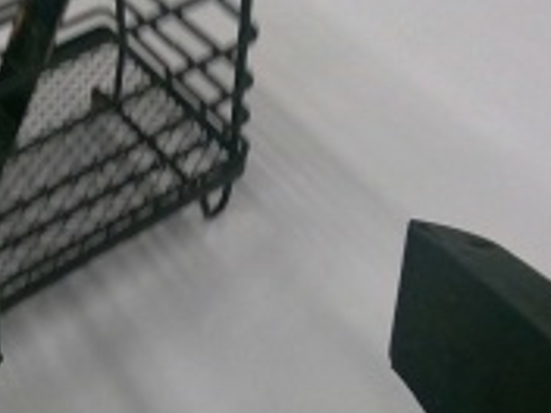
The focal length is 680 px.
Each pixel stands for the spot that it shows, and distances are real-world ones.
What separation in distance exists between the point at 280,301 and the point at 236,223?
0.031m

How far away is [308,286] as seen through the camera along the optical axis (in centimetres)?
21.1

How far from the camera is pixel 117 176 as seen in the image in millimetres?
224

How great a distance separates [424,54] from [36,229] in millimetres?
163

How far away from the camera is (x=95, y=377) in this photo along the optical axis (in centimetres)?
18.5

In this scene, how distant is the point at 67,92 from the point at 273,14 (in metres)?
0.093

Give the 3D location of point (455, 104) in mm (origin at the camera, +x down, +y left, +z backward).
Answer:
(-36, -62, -263)

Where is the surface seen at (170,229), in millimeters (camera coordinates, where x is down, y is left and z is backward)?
(8, 34, -217)

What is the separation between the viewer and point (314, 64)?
27.0 centimetres

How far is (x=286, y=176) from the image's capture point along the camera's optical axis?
0.771 feet

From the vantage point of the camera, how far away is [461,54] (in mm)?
279

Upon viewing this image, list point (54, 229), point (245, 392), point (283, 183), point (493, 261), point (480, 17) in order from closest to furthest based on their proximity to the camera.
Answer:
1. point (493, 261)
2. point (245, 392)
3. point (54, 229)
4. point (283, 183)
5. point (480, 17)

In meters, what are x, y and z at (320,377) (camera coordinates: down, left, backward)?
(0.047, -0.012, -0.194)

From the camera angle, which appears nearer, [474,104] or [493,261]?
[493,261]

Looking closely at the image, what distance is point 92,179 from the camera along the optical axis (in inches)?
8.77

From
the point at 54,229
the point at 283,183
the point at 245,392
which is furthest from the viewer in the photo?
the point at 283,183

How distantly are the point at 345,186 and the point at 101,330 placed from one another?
9.4cm

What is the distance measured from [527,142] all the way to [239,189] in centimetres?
10.1

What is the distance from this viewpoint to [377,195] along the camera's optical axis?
23.4 centimetres

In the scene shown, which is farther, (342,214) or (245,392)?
(342,214)

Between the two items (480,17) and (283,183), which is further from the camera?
(480,17)

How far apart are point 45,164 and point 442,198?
0.435 ft

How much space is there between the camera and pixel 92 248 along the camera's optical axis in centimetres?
17.7
